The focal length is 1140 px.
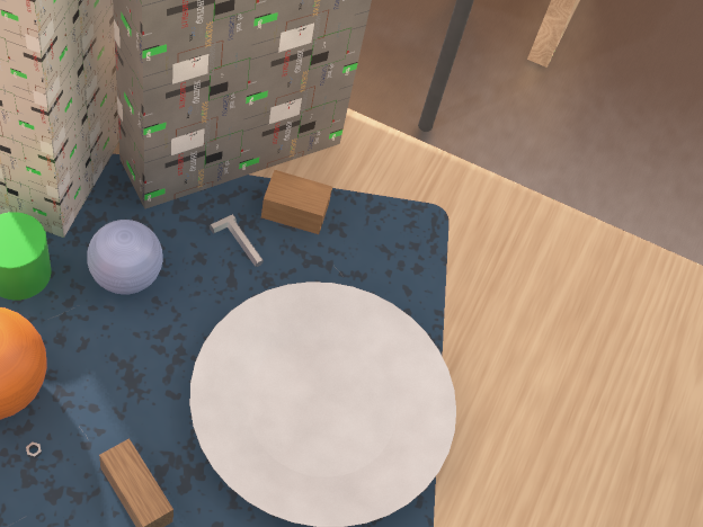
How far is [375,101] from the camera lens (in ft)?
7.215

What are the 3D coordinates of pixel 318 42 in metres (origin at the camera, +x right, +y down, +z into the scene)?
(-0.025, -0.165, 0.845)

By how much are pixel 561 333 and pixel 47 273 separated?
1.328 feet

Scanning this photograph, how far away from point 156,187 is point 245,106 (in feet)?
0.327

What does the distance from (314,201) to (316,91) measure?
0.087 metres

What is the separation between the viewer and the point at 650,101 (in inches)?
90.62

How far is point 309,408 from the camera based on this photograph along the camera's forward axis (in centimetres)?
83.9

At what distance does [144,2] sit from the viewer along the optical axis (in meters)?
0.721

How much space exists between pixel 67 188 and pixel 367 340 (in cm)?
25.6

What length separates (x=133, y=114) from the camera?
0.841 meters

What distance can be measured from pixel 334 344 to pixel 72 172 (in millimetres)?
238

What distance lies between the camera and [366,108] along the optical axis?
218.7cm

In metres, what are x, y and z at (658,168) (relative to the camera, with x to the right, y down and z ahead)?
(0.590, -0.183, 2.212)

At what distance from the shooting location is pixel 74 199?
88.3 centimetres

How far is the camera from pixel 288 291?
873mm

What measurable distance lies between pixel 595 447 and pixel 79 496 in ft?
1.251

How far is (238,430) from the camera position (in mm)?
817

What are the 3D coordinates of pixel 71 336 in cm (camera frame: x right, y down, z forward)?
(-21.0, 5.5, 84.6)
